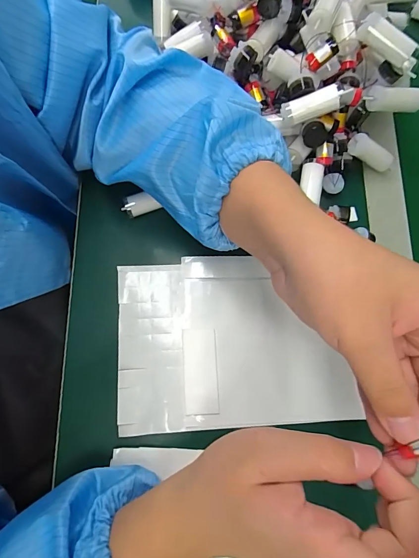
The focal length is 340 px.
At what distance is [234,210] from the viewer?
220 mm

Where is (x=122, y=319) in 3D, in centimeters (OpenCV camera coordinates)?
(-8.1, 3.8, 31.6)

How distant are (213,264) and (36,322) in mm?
167

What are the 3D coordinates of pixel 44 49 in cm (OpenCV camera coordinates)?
(-10.5, -14.6, 21.6)

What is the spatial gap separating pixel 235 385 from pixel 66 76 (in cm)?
27.4

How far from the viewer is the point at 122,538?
21.2 centimetres

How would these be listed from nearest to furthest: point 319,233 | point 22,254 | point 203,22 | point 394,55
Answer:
point 319,233 < point 22,254 < point 394,55 < point 203,22

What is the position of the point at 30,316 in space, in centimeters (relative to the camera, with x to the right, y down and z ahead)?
(-15.0, 3.1, 28.5)

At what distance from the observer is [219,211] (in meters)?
0.232

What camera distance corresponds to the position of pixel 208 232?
0.240 metres

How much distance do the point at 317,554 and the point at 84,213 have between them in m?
0.308

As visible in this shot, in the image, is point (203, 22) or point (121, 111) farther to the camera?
point (203, 22)

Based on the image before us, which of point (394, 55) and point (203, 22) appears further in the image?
point (203, 22)

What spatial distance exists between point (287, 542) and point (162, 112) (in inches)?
10.45

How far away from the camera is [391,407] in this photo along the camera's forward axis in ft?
0.572

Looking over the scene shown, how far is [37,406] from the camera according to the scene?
1.107 ft

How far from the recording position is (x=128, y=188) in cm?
32.4

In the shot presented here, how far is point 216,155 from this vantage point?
0.706 feet

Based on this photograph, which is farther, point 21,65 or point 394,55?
point 394,55

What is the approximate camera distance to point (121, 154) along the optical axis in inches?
10.40

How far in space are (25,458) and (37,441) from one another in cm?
2.3

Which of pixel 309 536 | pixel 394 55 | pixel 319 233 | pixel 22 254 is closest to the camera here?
pixel 309 536

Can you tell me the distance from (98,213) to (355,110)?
26.8cm
